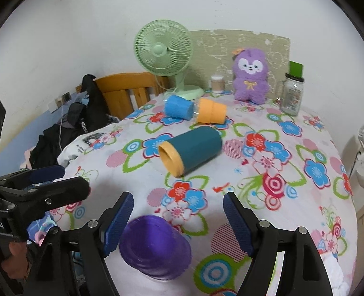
Who's farther from the camera here, the purple cup at [155, 247] or the flowered tablecloth at [262, 145]? Answer in a sentence. From the camera's viewpoint, the farther of the purple cup at [155, 247] and the flowered tablecloth at [262, 145] is the flowered tablecloth.
Could you estimate how far the blue cup at [179, 110] is from the camera? Give it in mm. Answer in a sentence. From the lens, the blue cup at [179, 110] is about 395 millimeters away.
What's the camera's distance to the spot at pixel [151, 162]? Give it in mm. Answer in a sentence. The spot at pixel [151, 162] is at a depth of 293 millimeters.
how far away is the orange cup at [211, 111] from the camera in this shot
Give it in mm. Answer in a sentence. From where the picture was taken, the orange cup at [211, 111] is about 347 millimeters away.
Find the distance between the blue cup at [179, 110] and the purple cup at [155, 247]. Give it in mm. Answer in a sentence. As the crow flies, the blue cup at [179, 110] to the purple cup at [155, 247] is 352 millimeters.
Is the spot at pixel [180, 170] further back in the scene than the spot at pixel [86, 98]? No
